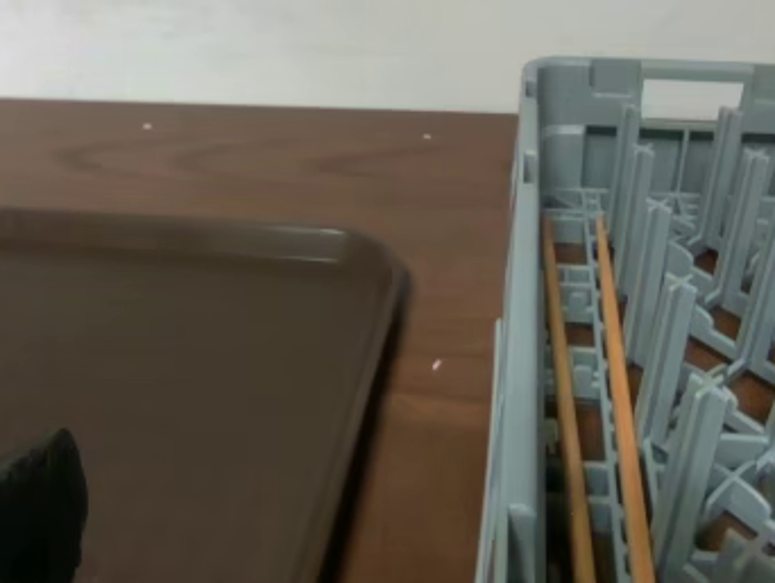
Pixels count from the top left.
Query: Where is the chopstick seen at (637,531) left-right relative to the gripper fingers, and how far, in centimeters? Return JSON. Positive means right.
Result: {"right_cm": 6.1}
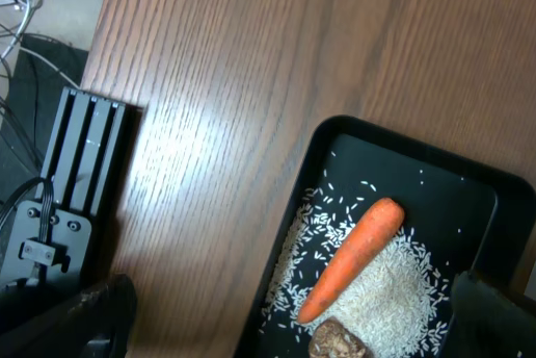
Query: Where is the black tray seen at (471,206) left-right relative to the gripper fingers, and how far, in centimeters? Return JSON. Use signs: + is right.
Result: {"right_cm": 15.8}
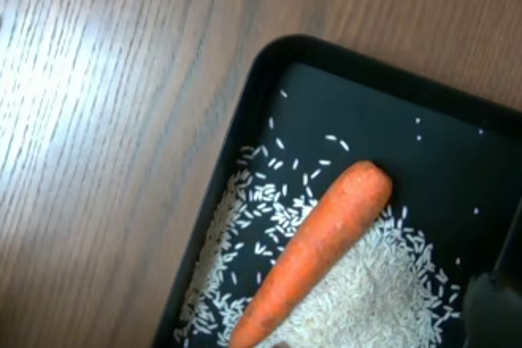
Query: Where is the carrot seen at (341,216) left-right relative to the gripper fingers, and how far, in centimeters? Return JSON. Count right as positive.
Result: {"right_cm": 6.4}
